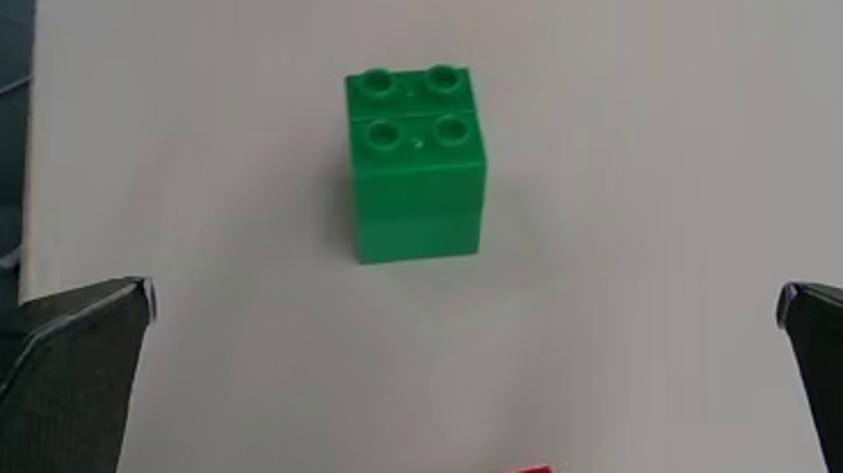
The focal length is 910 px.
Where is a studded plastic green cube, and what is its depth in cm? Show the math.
Location: (416, 151)
Endpoints: (411, 71), (425, 256)
Apparent size = sqrt((425 - 411)^2 + (256 - 71)^2) = 186 px
Actual size: about 4.4 cm
Depth = focal length * actual size / apparent size = 910 * 4.4 / 186 = 21.5 cm
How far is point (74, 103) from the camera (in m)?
0.26
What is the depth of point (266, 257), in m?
0.23
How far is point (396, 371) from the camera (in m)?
0.21
